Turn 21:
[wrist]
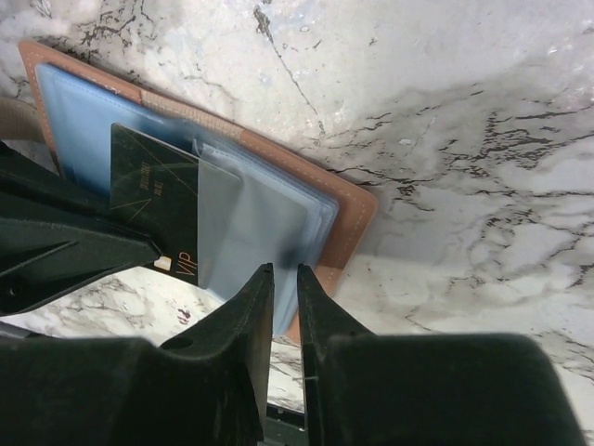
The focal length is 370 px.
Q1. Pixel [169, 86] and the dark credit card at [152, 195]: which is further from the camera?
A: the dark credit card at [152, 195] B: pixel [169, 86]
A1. A

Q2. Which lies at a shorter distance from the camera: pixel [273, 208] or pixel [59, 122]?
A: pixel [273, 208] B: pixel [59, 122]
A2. A

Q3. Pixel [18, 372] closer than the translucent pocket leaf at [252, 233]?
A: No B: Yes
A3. B

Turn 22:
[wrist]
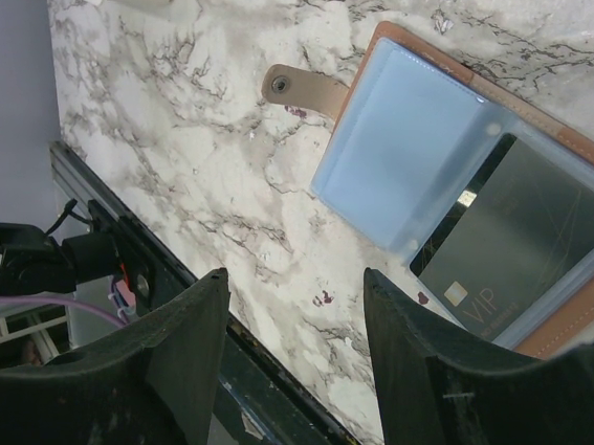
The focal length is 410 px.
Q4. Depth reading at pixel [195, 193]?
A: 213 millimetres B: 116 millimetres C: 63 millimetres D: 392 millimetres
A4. D

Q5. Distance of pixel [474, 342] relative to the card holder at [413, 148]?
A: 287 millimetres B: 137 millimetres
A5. B

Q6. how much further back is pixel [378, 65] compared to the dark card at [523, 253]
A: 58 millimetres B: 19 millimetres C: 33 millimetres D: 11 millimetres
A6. C

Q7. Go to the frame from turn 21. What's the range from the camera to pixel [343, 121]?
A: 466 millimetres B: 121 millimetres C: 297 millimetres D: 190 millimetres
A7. B

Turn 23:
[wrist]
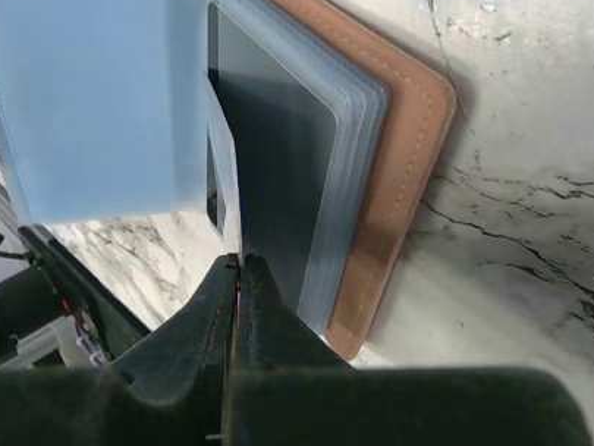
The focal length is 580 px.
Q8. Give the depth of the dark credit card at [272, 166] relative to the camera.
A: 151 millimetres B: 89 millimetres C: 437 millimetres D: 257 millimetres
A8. A

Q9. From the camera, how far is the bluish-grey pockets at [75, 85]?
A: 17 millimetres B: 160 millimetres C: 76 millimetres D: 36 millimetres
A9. B

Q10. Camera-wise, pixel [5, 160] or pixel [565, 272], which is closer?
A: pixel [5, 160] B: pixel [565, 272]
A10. B

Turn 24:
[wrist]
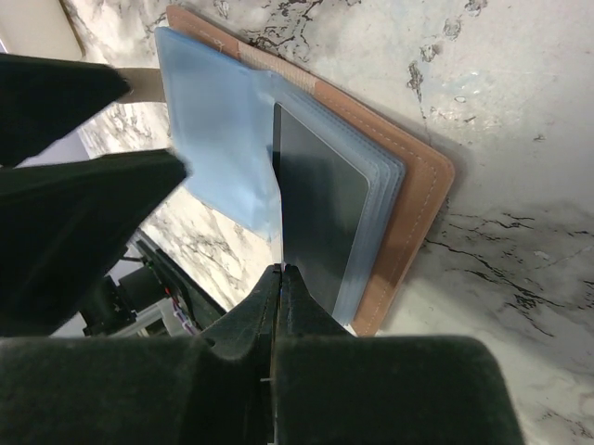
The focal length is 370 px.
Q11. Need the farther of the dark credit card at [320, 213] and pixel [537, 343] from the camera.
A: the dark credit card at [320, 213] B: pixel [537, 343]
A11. A

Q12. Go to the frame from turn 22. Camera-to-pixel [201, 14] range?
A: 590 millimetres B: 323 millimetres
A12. B

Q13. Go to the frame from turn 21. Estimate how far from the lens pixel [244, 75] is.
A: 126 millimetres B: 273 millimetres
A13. A

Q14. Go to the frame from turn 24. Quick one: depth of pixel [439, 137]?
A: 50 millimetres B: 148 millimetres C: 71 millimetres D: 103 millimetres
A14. D

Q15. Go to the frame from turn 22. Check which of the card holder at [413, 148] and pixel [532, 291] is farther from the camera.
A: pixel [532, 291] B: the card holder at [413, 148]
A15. B

